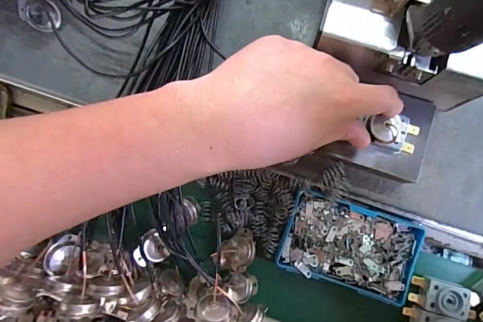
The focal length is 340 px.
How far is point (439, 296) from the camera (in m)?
0.296
